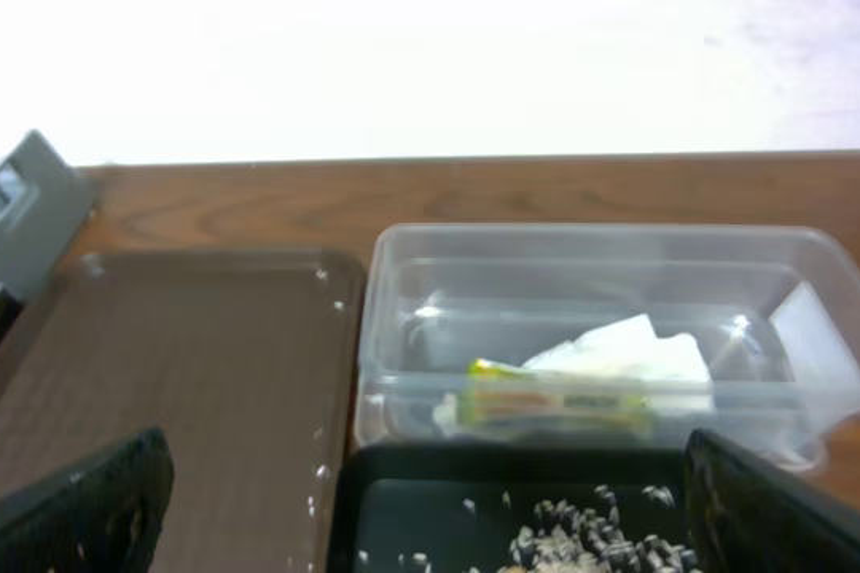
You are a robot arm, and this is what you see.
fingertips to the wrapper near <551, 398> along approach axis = 18.7 centimetres
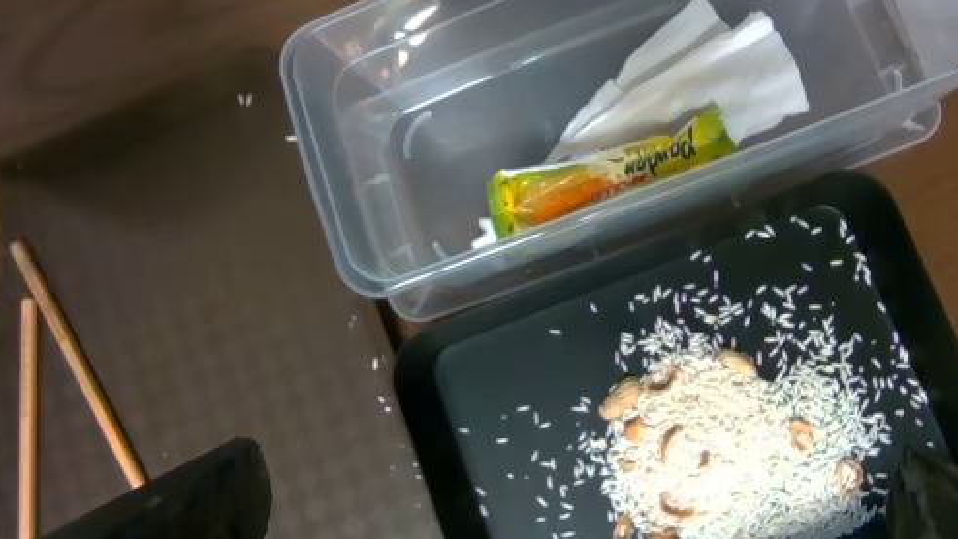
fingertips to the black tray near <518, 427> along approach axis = 20.9 centimetres
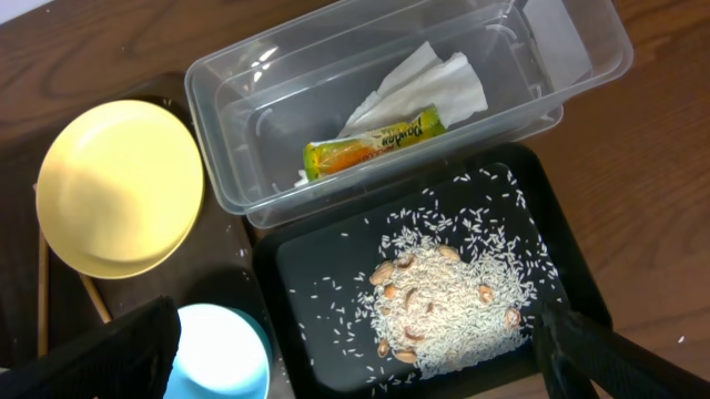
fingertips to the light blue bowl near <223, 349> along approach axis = 18.3 centimetres
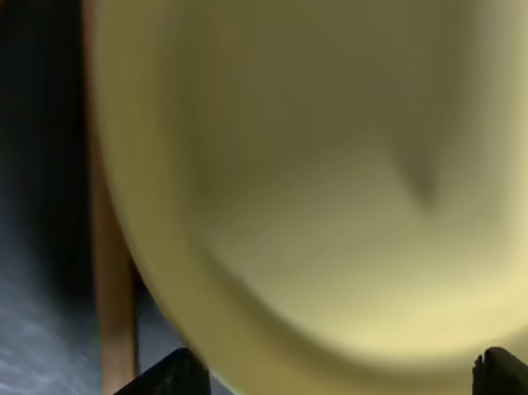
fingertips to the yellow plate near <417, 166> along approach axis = 4.6 centimetres
